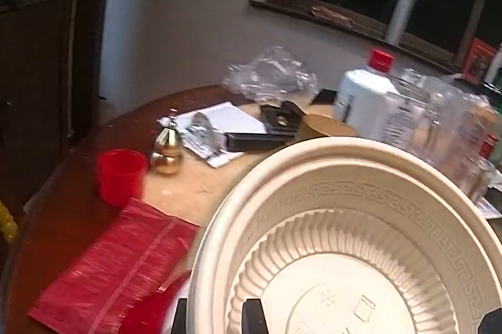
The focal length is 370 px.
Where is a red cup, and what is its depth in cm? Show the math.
Pixel: (119, 175)
Edges: (96, 179), (144, 179)
Span in the image = 144 − 96 = 48 px
Real span ≈ 5.3 cm
Distance from the camera = focal length × real span / span in the image = 370 × 5.3 / 48 = 40.9 cm
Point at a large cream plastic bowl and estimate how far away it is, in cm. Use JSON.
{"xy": [379, 288], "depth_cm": 15.4}
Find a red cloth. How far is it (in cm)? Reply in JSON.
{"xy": [117, 270], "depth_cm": 30.6}
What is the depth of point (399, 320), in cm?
14.9
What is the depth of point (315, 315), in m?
0.143
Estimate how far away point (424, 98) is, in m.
0.438
